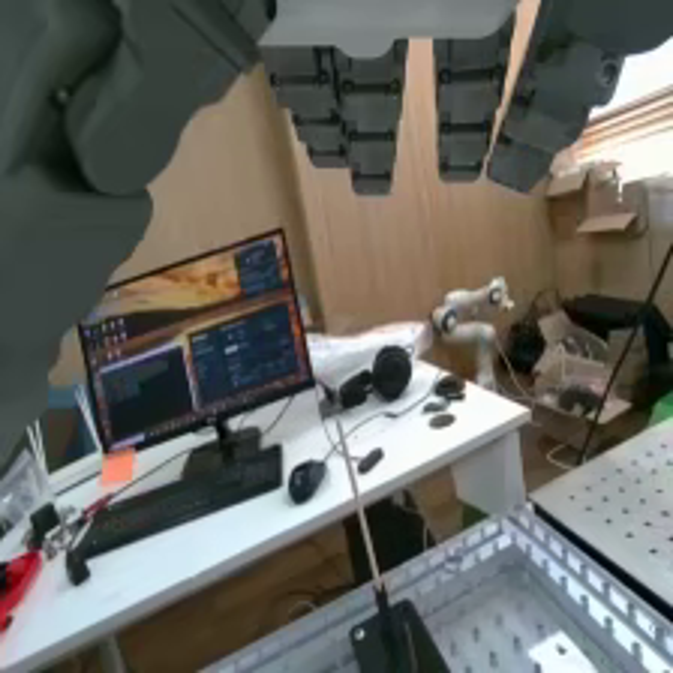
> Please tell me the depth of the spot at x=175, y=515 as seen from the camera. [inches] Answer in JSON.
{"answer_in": 33.4}
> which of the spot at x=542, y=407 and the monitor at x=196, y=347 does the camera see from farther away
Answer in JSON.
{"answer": "spot at x=542, y=407"}
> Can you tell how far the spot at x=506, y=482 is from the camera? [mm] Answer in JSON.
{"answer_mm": 843}
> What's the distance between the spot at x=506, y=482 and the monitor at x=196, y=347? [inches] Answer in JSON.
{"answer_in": 30.0}
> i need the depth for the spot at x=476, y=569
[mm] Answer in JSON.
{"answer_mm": 442}
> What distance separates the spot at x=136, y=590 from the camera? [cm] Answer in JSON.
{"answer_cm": 69.4}
